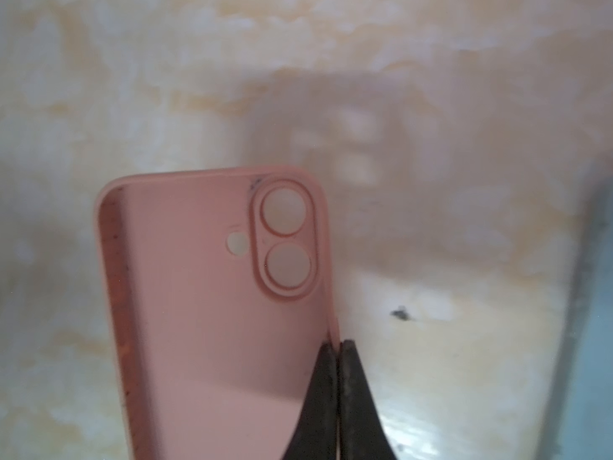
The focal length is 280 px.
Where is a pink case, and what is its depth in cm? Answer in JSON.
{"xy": [219, 336], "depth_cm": 9.6}
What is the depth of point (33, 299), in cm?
17.0
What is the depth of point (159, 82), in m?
0.16
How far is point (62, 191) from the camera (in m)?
0.17
